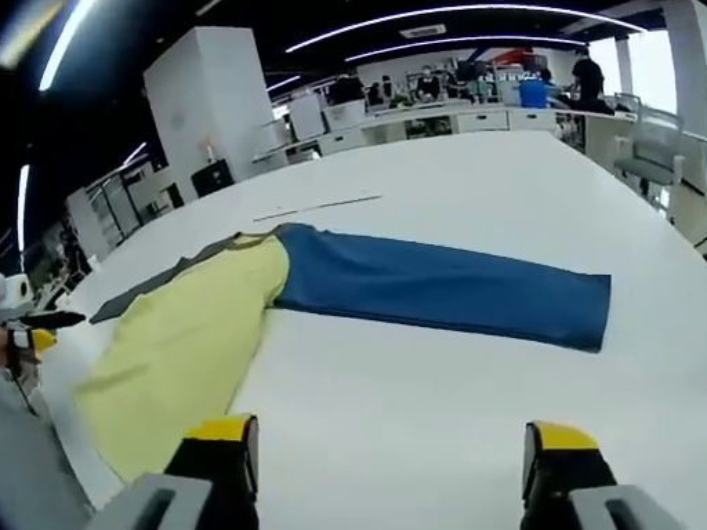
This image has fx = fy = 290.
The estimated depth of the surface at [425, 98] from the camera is 4.83 metres.
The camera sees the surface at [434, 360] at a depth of 0.18 metres.
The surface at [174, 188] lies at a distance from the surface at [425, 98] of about 4.56 metres.
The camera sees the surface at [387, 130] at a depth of 2.98 metres.
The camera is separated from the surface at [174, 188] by 2.99 metres.
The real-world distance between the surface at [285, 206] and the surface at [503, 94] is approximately 2.67 metres.
